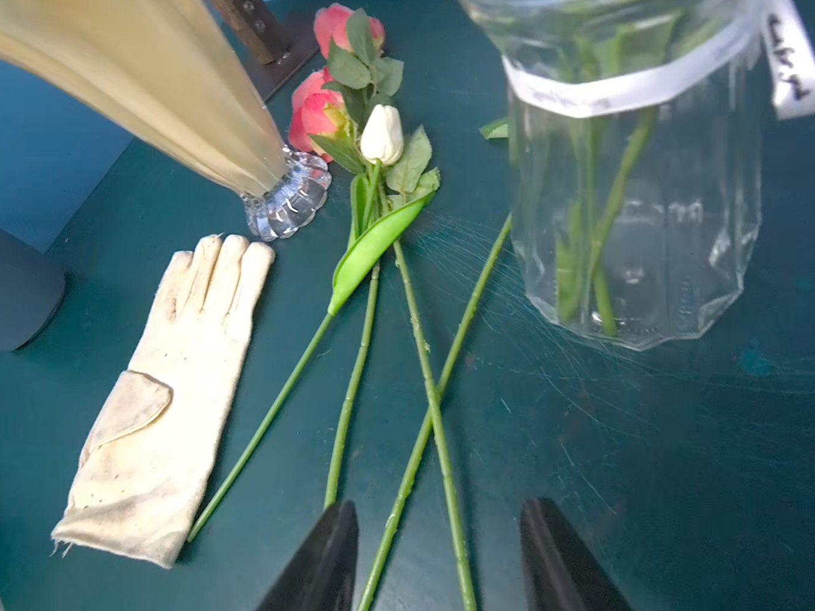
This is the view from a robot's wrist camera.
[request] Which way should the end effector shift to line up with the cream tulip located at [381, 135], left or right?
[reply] Left
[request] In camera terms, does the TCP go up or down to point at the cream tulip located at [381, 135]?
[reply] Up
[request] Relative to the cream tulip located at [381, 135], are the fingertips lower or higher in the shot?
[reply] Lower
